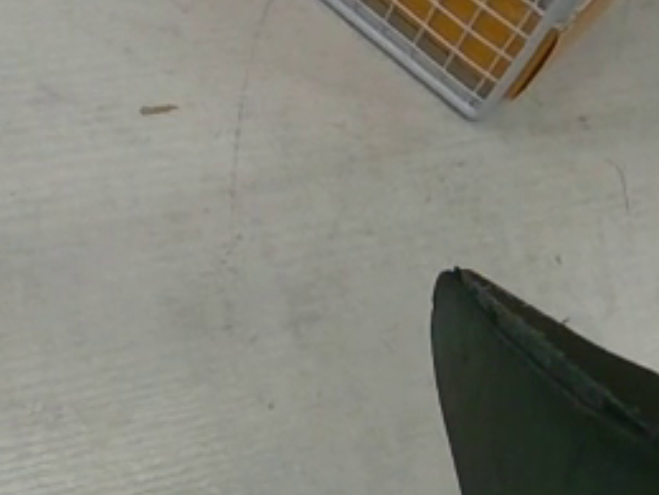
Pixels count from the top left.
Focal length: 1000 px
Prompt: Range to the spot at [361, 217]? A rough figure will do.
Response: roughly 33 centimeters

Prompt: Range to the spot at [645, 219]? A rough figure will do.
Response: roughly 35 centimeters

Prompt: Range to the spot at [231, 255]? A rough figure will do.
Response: roughly 31 centimeters

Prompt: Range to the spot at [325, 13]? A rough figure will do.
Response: roughly 35 centimeters

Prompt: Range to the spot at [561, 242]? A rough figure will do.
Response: roughly 34 centimeters

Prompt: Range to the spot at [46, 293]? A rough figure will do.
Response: roughly 30 centimeters

